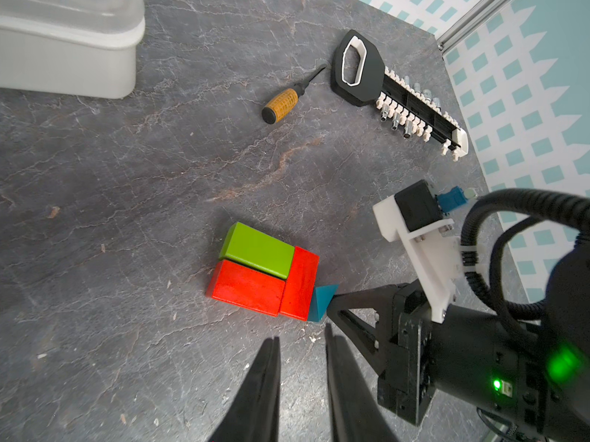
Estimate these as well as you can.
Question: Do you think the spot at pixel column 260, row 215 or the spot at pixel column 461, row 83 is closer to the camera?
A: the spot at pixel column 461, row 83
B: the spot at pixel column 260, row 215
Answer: B

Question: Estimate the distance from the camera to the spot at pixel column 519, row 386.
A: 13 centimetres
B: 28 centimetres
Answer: A

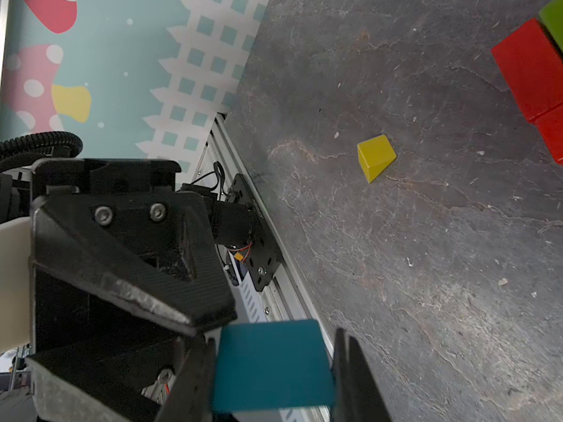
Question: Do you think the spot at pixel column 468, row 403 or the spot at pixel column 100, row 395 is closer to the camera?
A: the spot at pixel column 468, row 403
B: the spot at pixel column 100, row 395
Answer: B

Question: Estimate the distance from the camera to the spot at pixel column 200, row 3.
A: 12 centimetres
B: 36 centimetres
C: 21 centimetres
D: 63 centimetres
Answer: D

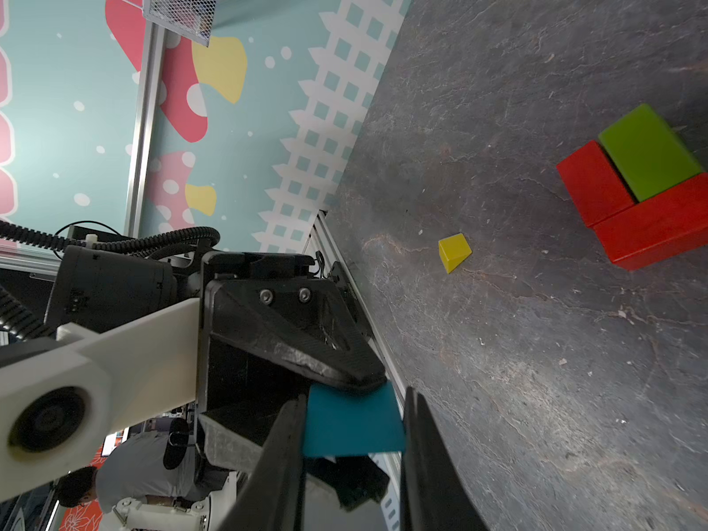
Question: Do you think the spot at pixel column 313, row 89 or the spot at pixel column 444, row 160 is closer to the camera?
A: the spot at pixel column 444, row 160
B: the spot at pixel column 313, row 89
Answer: A

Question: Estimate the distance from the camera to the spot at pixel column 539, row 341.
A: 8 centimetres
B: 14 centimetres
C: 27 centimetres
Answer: C

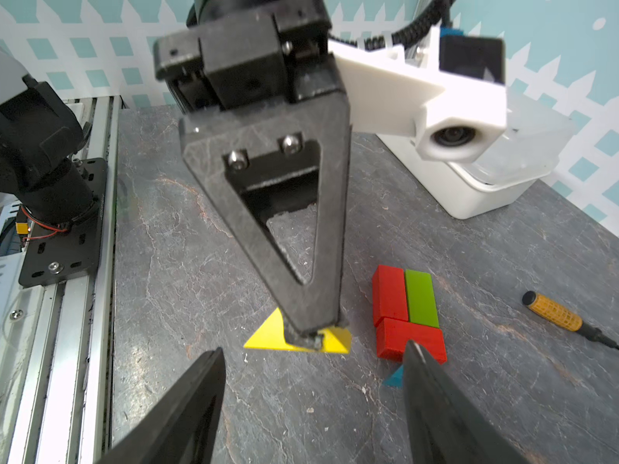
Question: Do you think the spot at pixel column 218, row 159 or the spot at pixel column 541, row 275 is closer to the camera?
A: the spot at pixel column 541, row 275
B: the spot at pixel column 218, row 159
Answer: B

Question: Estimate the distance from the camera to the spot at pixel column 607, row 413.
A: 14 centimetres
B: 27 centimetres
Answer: B

